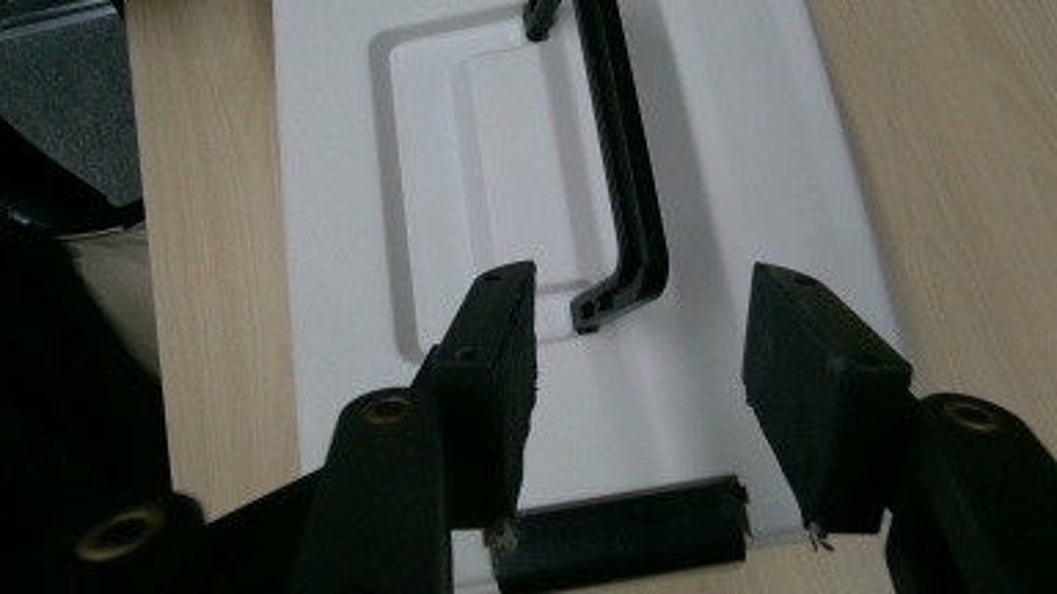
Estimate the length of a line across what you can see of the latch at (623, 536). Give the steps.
Actual size ≈ 6.8 cm
Opposite edges: (494, 558), (744, 516)
Size in pixels = sqrt((744 - 494)^2 + (558 - 516)^2) = 254 px
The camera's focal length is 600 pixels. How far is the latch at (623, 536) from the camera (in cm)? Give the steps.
Distance from the camera = focal length * actual size / size in pixels = 600 * 6.8 / 254 = 16.1 cm
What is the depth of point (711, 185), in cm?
17.8
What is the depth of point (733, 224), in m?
0.17
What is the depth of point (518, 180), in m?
0.18
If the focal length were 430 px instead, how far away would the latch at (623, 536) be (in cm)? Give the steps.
Distance from the camera = focal length * actual size / size in pixels = 430 * 6.8 / 254 = 11.5 cm
